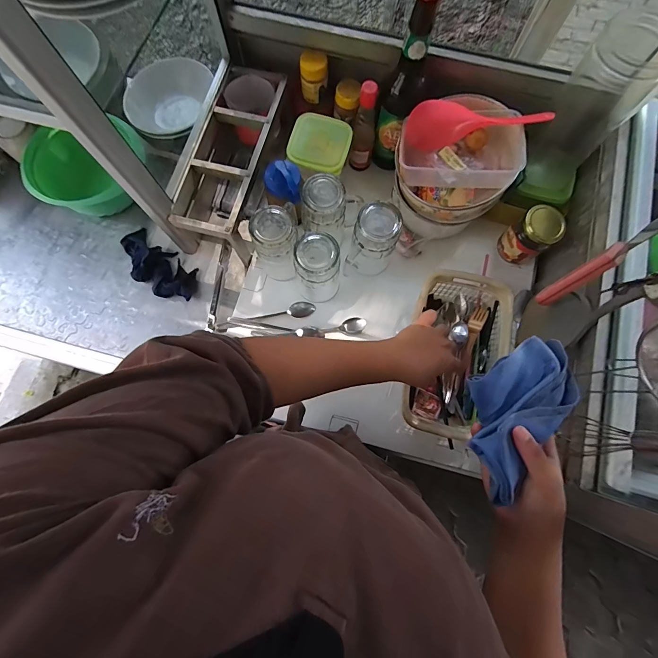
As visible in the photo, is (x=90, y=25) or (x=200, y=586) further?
(x=90, y=25)

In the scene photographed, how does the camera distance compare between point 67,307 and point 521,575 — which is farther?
point 67,307

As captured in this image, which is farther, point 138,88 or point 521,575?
point 138,88

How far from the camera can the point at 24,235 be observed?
633 mm

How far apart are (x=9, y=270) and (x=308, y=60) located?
64.2cm

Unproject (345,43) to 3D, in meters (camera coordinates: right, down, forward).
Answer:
(0.025, -0.435, 0.521)

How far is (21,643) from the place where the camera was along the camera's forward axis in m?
0.129

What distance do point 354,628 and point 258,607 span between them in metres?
0.055

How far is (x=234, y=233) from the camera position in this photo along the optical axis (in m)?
0.534

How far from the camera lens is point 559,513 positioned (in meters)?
0.330

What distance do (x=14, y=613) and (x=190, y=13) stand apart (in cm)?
86.4

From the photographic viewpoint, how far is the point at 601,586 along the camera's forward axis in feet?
4.272

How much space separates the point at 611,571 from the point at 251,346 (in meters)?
1.714

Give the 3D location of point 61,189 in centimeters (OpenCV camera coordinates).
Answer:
(-48.3, -25.2, 61.6)

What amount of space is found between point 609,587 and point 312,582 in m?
1.752

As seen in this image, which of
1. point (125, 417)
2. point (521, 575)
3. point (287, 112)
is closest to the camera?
point (125, 417)

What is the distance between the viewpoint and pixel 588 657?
1.236 metres

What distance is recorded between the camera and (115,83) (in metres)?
0.638

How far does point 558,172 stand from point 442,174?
0.202 meters

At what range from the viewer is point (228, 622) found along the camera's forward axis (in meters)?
0.156

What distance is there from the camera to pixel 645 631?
48.91 inches

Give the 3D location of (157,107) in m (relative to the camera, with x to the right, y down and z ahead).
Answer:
(-0.320, -0.413, 0.637)

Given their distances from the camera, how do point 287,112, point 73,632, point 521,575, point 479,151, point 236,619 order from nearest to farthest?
point 73,632, point 236,619, point 521,575, point 479,151, point 287,112
